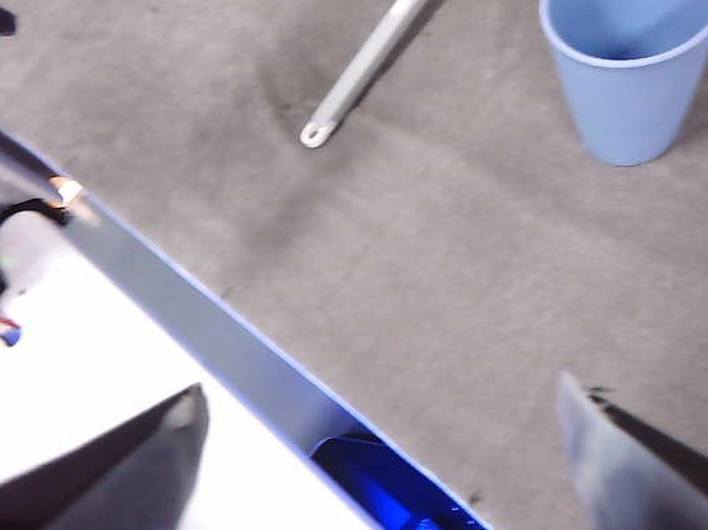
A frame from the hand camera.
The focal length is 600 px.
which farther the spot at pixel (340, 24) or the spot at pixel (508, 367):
The spot at pixel (340, 24)
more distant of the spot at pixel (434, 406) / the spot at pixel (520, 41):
The spot at pixel (520, 41)
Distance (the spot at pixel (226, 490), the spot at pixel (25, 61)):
50 centimeters
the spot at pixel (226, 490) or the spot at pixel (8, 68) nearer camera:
The spot at pixel (226, 490)
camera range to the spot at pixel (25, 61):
63 centimeters
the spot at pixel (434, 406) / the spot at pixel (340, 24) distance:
32 centimeters
